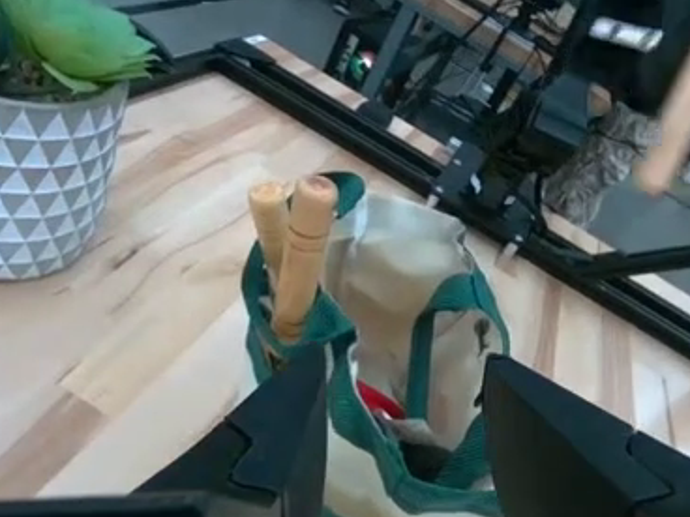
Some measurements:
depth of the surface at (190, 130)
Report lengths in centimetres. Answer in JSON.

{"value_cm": 62.3}

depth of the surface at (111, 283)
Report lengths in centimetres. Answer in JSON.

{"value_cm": 42.1}

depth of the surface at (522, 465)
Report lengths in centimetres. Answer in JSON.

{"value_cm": 8.6}

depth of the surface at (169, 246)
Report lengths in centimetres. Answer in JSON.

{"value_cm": 47.4}

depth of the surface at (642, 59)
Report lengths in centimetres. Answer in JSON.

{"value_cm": 35.1}

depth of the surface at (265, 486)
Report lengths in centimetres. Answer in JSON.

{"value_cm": 6.1}

